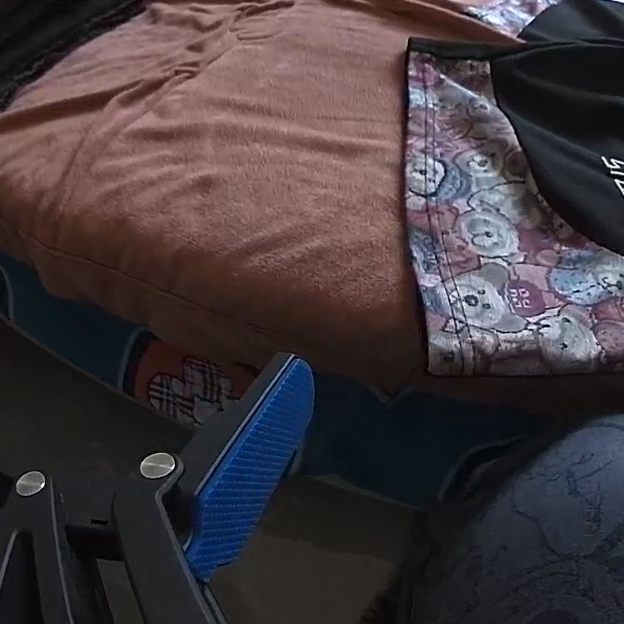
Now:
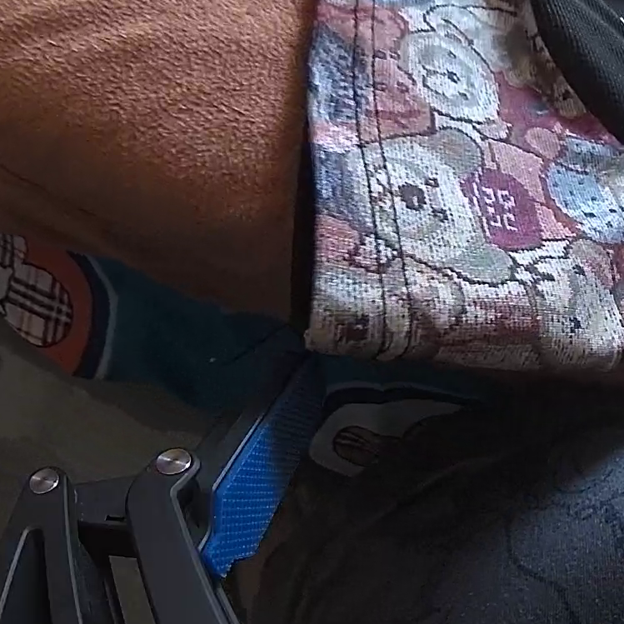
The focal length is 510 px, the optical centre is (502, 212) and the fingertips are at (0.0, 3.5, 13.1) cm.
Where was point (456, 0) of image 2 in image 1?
[486, 185]
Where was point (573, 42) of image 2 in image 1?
[560, 192]
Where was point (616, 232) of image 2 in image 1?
[593, 297]
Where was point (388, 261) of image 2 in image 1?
[461, 328]
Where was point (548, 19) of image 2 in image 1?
[543, 181]
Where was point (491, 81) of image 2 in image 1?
[513, 230]
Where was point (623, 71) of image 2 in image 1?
[599, 198]
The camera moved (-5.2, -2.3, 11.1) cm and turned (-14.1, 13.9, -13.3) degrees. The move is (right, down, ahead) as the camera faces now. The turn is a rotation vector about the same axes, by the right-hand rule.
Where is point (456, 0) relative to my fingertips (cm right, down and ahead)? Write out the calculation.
In image 1: (486, 185)
Lens distortion: large, but it mostly cancels out here
Corrected for the turn = (486, 185) rotated by (14.1, -13.9, 13.3) degrees = (378, 33)
Shift in x = 378 - 456 = -78 px
Pixels from centre = 378 - 502 = -124 px
Depth = (focal length × move right - pixels from centre × move ahead) / shift = (510 × (-5.2) - (-124) × 11.1) / (-78) = (-2652 - (-1376.4)) / (-78) = -1275.6 / (-78) = 16.4 cm
Right of the camera ≈ -1.5 cm
Down from the camera ≈ -7.3 cm
From the fingertips = (right, down, depth) - fingertips = (-1.5, -7.3, 16.4) - (0.0, 3.5, 13.1) = (-1.5, -10.8, 3.3) cm
Would closing now pinch that exact spot? no
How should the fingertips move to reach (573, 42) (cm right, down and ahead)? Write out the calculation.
In image 1: (560, 192)
Lens distortion: small
Corrected for the turn = (560, 192) rotated by (14.1, -13.9, 13.3) degrees = (454, 63)
Shift in x = 454 - 573 = -119 px
Pixels from centre = 454 - 502 = -48 px
Depth = (focal length × move right - pixels from centre × move ahead) / shift = (510 × (-5.2) - (-48) × 11.1) / (-119) = (-2652 - (-532.8)) / (-119) = -2119.2 / (-119) = 17.8 cm
Right of the camera ≈ 2.6 cm
Down from the camera ≈ -6.2 cm
From the fingertips = (right, down, depth) - fingertips = (2.6, -6.2, 17.8) - (0.0, 3.5, 13.1) = (2.6, -9.7, 4.7) cm
Would closing now pinch that exact spot? no
